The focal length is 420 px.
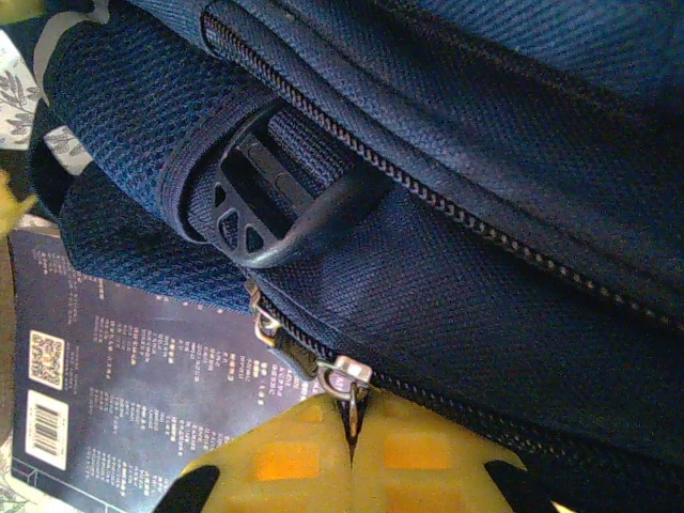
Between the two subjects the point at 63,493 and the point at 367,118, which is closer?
the point at 367,118

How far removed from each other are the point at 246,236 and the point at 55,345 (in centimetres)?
16.7

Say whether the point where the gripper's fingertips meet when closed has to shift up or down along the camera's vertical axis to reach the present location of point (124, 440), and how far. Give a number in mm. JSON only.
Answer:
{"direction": "down", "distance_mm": 46}

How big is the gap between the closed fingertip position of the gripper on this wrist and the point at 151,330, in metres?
0.12

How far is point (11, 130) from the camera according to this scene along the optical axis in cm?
22.5

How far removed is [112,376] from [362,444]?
15.8 centimetres

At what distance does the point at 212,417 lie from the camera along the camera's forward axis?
164 millimetres

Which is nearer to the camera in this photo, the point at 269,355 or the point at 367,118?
the point at 367,118

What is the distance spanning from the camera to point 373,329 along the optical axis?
8.6cm

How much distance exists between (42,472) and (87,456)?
0.04 metres

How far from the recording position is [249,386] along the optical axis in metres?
0.16

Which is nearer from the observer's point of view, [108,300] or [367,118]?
[367,118]

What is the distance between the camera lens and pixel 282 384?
152 mm

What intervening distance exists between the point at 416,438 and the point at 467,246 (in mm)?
36

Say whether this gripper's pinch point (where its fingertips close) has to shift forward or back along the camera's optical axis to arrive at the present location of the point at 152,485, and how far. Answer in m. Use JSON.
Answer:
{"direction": "forward", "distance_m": 0.084}

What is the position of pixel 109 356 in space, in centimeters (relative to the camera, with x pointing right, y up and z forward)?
(-10.5, -4.4, 18.4)

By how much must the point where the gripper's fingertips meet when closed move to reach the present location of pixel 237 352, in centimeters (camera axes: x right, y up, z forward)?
(-4.2, -0.1, 6.5)

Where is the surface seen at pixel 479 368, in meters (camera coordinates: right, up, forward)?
(0.026, -0.022, 0.080)

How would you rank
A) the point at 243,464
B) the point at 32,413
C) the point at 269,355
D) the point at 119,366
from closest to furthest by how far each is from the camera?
the point at 243,464 < the point at 269,355 < the point at 119,366 < the point at 32,413

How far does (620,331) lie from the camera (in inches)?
2.94

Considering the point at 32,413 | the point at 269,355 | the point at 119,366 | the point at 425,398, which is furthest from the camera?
the point at 32,413

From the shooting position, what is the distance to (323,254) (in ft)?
0.30

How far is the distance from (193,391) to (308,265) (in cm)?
10.6

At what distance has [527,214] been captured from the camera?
0.238 feet

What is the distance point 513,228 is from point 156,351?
15.4 cm

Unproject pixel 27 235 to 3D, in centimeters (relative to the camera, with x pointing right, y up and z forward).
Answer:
(-15.1, 1.0, 19.6)

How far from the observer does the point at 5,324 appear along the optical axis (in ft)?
0.69
